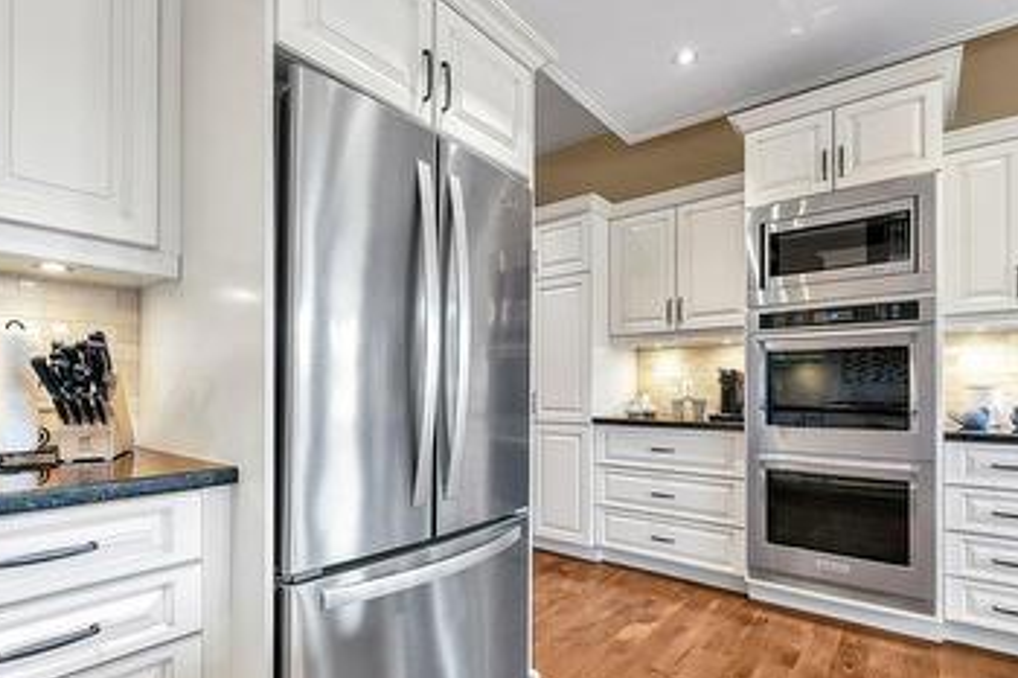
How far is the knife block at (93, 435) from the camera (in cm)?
139.6
